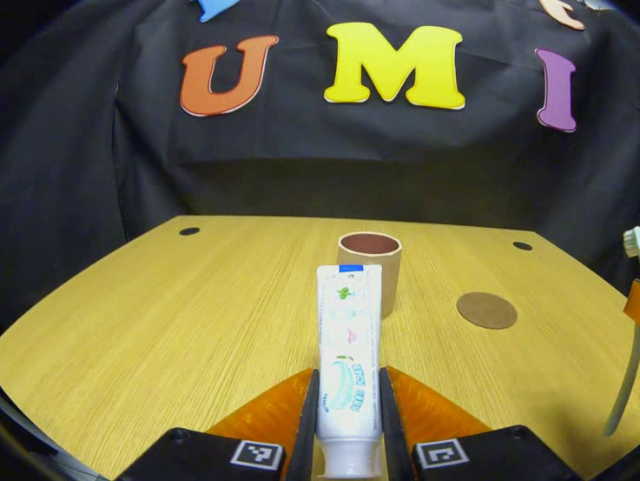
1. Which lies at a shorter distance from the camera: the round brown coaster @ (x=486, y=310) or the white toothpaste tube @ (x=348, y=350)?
white toothpaste tube
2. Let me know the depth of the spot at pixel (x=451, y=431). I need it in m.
0.071
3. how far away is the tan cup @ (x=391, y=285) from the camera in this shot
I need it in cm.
30.6
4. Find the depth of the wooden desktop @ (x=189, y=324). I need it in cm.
30.1
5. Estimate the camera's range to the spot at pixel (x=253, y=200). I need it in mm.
726
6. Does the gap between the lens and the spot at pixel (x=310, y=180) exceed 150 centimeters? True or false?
false
